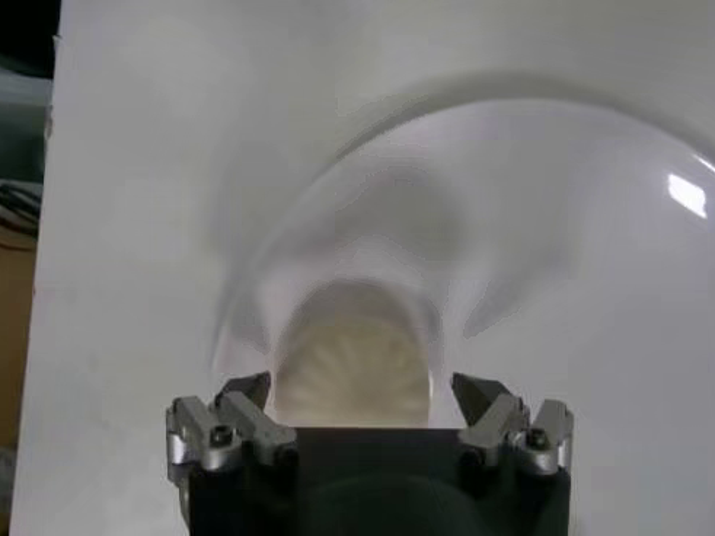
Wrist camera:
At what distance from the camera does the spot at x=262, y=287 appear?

9.6 in

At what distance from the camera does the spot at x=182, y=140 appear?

10.1 in

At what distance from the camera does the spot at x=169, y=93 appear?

10.0 in

